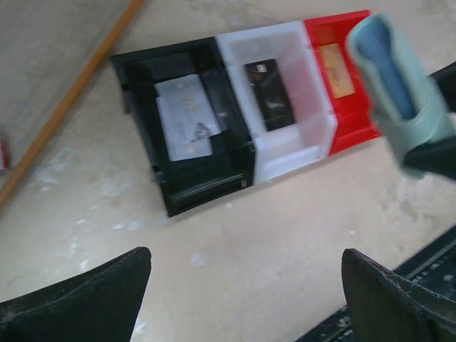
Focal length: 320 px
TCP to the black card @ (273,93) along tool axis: 356 millimeters.
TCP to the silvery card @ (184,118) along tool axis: 289 millimeters.
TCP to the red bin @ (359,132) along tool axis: 318 millimeters.
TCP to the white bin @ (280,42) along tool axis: 367 millimeters.
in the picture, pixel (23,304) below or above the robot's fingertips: Below.
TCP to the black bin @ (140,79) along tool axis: 290 millimeters.
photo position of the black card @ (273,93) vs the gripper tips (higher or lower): Higher.
